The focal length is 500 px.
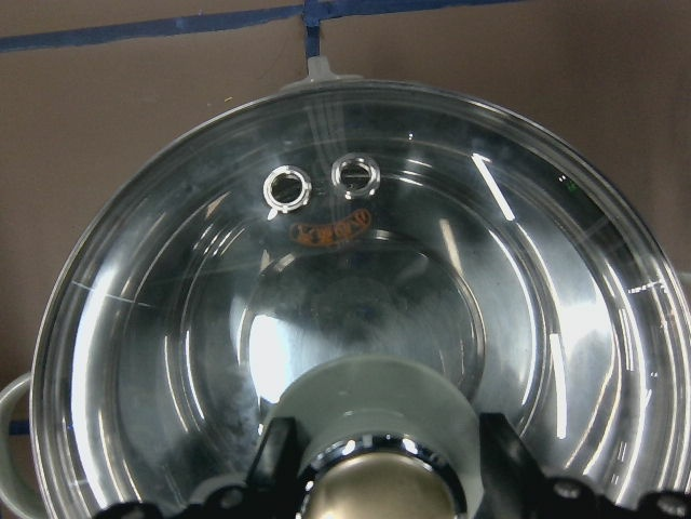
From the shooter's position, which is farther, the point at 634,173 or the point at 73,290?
the point at 634,173

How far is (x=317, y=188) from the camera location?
0.22 m

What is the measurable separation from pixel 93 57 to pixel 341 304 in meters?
0.21

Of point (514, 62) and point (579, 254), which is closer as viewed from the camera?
point (579, 254)

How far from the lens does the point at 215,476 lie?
0.24 metres

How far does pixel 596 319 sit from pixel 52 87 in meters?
0.32

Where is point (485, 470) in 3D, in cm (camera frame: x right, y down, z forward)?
(3.9, 6.0, 14.2)

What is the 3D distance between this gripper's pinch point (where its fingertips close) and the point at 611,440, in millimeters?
105

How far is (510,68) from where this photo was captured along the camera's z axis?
0.983 ft

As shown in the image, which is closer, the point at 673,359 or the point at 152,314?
the point at 673,359

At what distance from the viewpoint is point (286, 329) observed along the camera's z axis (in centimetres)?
27.0

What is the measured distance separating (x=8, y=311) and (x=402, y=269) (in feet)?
0.82

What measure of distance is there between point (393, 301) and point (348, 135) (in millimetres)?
108

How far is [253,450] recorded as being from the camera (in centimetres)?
25.7

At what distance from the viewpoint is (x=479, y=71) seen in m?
0.30

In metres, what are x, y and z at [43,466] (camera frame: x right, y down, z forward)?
(-0.109, 0.074, 0.180)

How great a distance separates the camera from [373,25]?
0.976 ft

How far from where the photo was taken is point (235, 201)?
206 millimetres

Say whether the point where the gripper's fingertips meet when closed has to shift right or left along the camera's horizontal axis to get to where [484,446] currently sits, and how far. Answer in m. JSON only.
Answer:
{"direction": "right", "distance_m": 0.027}

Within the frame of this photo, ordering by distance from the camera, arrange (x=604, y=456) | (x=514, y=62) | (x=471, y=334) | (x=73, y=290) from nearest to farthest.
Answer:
(x=73, y=290), (x=604, y=456), (x=471, y=334), (x=514, y=62)

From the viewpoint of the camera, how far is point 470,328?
0.879 feet

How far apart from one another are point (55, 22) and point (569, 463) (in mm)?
366

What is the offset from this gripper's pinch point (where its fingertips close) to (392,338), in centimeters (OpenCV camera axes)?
(1.3, -1.4, 11.3)

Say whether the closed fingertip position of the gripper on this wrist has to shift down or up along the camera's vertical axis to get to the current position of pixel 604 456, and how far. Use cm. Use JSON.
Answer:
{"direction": "down", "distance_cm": 2.3}

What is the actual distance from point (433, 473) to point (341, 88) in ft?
0.42

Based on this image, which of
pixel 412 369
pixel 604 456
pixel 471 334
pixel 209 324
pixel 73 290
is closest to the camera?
pixel 412 369

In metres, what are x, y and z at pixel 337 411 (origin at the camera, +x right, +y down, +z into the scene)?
(-0.003, 0.043, 0.141)
